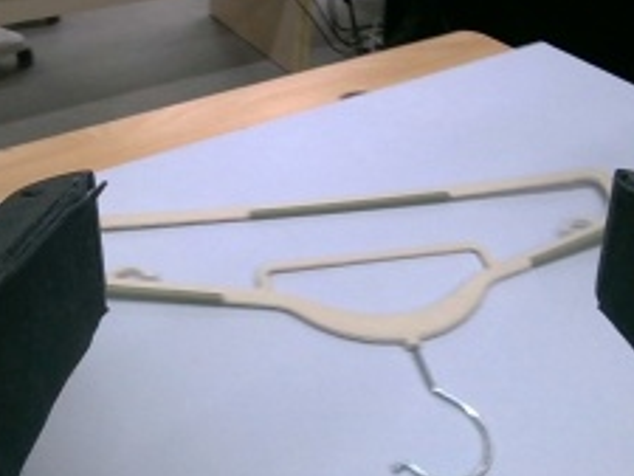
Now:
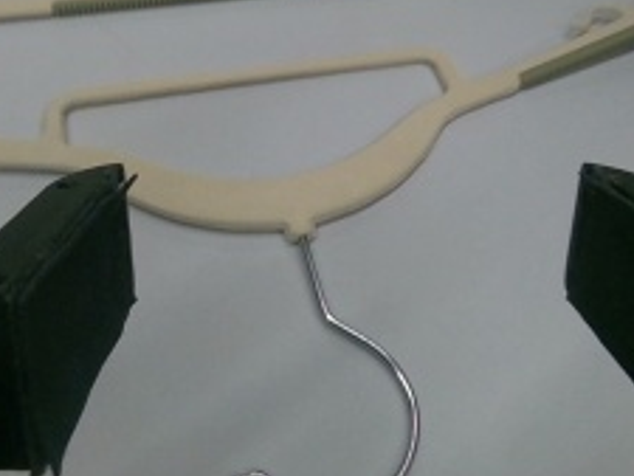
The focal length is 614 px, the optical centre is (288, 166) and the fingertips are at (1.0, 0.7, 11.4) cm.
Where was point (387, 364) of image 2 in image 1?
[470, 415]
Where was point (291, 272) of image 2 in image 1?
[411, 366]
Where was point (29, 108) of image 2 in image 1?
[244, 273]
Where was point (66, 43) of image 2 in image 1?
[259, 236]
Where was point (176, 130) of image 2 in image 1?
[332, 286]
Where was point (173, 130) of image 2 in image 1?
[330, 286]
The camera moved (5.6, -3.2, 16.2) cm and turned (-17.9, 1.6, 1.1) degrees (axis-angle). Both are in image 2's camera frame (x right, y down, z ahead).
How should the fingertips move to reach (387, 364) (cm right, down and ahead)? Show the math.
In image 1: (470, 415)
Lens distortion: small
Without the rotation = (470, 415) rotated by (17.9, -1.6, -1.1) degrees = (442, 207)
Parallax in y = 207 - 364 = -157 px
Pixels from centre = 207 - 166 = 41 px
Depth = (focal length * move down - pixels from centre * move ahead) / parallax = (614 * (-3.2) - 41 * 16.2) / (-157) = (-1964.8 - 664.2) / (-157) = -2629 / (-157) = 16.7 cm
Right of the camera = (x - centre x) * depth / focal length = (387 - 288) * 16.7 / 614 = 2.7 cm
Down from the camera = (y - centre y) * depth / focal length = (364 - 166) * 16.7 / 614 = 5.4 cm
Offset = (right, down, depth) - fingertips = (2.7, 5.4, 16.7) - (1.0, 0.7, 11.4) = (1.7, 4.7, 5.3) cm
Between the fingers? no
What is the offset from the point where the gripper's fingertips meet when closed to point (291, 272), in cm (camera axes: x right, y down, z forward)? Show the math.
In image 1: (411, 366)
Lens distortion: small
Without the rotation = (411, 366) rotated by (17.9, -1.6, -1.1) degrees = (389, 165)
Parallax in y = 165 - 272 = -107 px
Pixels from centre = 165 - 166 = -1 px
Depth = (focal length * move down - pixels from centre * move ahead) / parallax = (614 * (-3.2) - (-1) * 16.2) / (-107) = (-1964.8 - (-16.2)) / (-107) = -1948.6 / (-107) = 18.2 cm
Right of the camera = (x - centre x) * depth / focal length = (291 - 288) * 18.2 / 614 = 0.1 cm
Down from the camera = (y - centre y) * depth / focal length = (272 - 166) * 18.2 / 614 = 3.1 cm
Offset = (right, down, depth) - fingertips = (0.1, 3.1, 18.2) - (1.0, 0.7, 11.4) = (-0.9, 2.4, 6.8) cm
Between the fingers? no
